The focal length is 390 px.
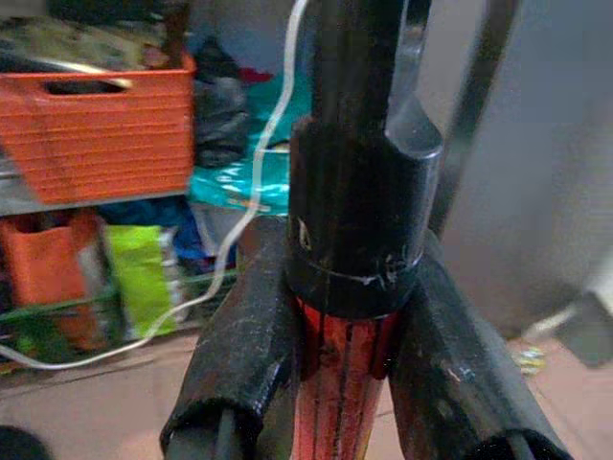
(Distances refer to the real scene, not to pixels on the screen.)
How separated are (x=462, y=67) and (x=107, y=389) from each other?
36.81 inches

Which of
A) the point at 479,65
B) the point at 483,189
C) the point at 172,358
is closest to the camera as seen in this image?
the point at 479,65

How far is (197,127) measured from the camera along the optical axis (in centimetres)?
64.1

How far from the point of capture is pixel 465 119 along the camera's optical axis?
564 mm

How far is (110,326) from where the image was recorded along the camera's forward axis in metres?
0.83

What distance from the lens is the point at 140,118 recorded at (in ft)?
1.89

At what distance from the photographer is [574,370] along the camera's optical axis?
1012 millimetres

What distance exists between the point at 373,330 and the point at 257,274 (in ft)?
0.07

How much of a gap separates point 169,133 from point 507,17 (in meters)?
0.49

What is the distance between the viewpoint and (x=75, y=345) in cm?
82.5

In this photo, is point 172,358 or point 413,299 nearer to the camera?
point 413,299

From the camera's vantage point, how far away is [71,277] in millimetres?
720

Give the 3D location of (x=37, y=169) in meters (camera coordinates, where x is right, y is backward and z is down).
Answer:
(-0.400, -0.577, -0.088)

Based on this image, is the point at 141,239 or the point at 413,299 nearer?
the point at 413,299

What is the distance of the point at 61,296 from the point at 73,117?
367mm

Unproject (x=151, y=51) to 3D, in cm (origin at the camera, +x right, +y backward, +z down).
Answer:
(-26.1, -65.0, -29.7)

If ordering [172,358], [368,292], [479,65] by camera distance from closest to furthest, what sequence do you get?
1. [368,292]
2. [479,65]
3. [172,358]

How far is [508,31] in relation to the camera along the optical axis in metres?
0.48

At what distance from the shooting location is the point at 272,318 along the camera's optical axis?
2.40 inches

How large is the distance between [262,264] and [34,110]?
598mm

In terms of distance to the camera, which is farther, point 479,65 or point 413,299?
point 479,65

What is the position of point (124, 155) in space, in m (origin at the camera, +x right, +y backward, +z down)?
(-0.286, -0.606, -0.114)

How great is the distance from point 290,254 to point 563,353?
1258 mm
